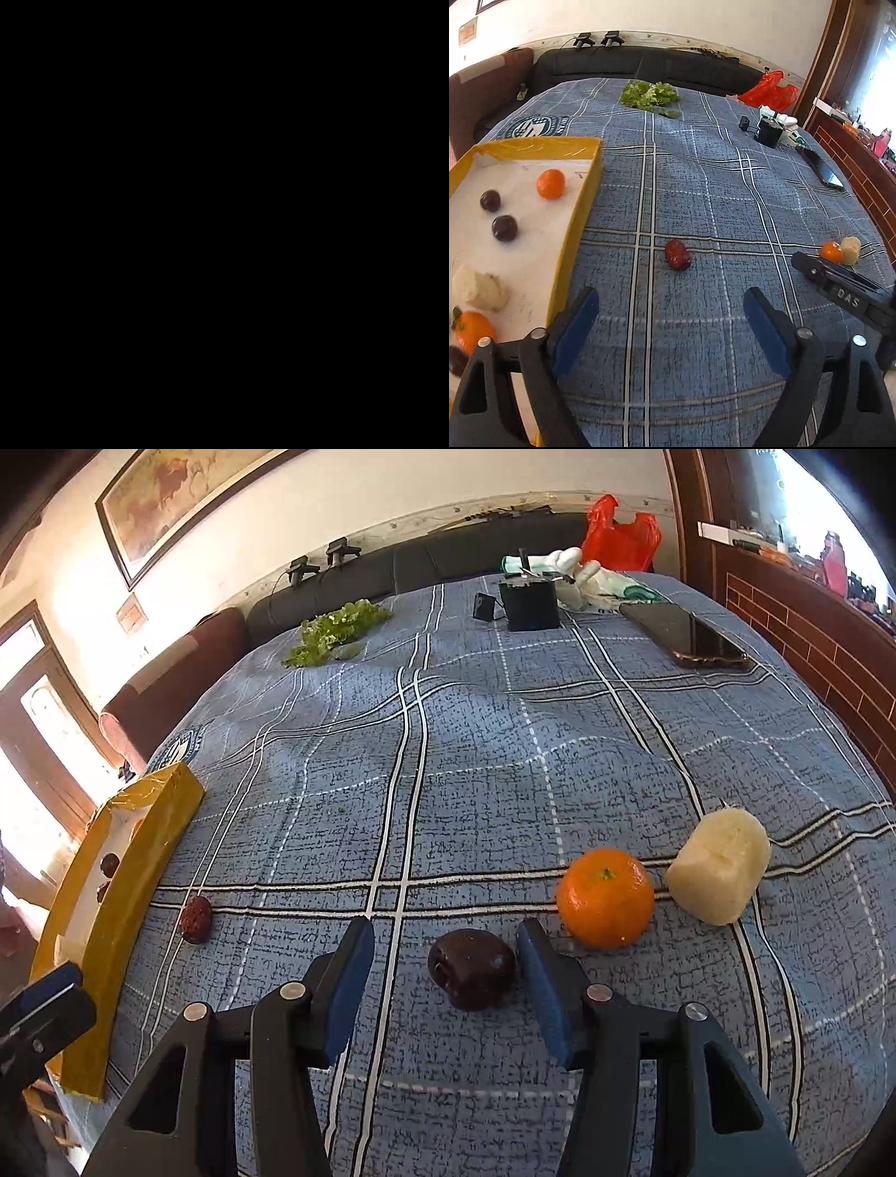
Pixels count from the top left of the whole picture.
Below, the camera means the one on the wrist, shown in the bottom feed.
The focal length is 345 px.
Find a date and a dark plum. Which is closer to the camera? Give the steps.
Date: at (196, 918), depth ≈ 16.0 cm
Dark plum: at (472, 976), depth ≈ 10.2 cm
Depths: 10.2 < 16.0
Closer: dark plum
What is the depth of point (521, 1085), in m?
0.09
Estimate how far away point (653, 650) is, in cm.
21.8
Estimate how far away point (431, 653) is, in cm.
29.4
